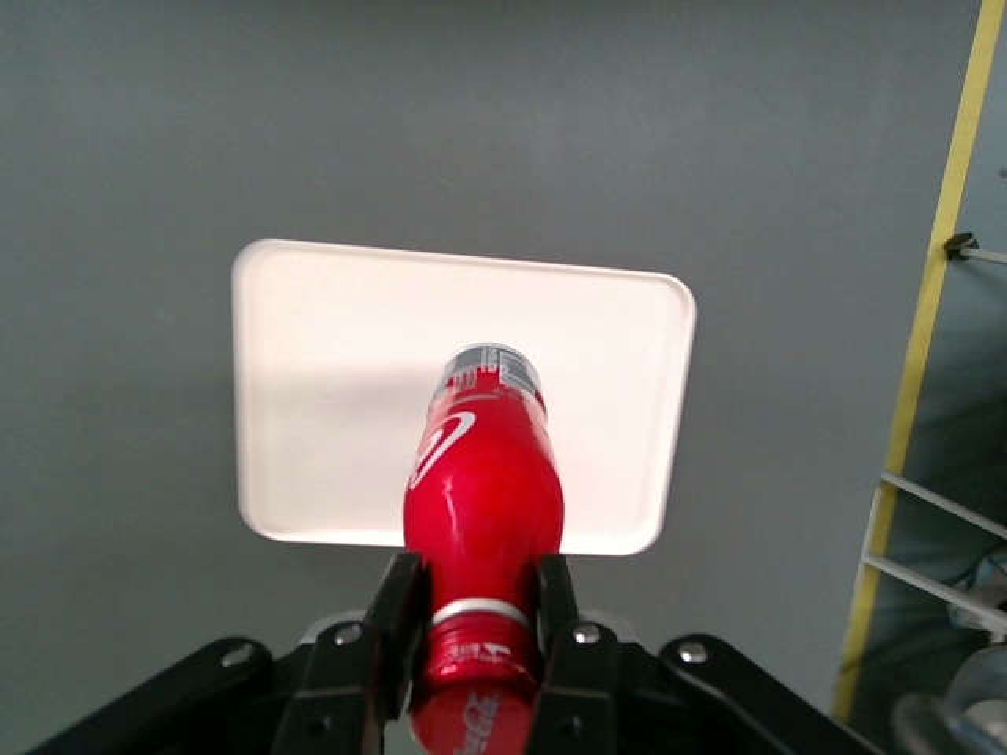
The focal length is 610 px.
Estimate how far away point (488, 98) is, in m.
0.475
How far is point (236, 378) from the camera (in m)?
0.517
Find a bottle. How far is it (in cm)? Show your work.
Pixel: (483, 496)
Opposite edges: (409, 549), (557, 549)
Apparent span = 557 - 409 = 148 px
Physical span: about 4.4 cm
Distance from the camera = focal length * physical span / apparent span = 610 * 4.4 / 148 = 18.1 cm
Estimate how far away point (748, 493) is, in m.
0.584
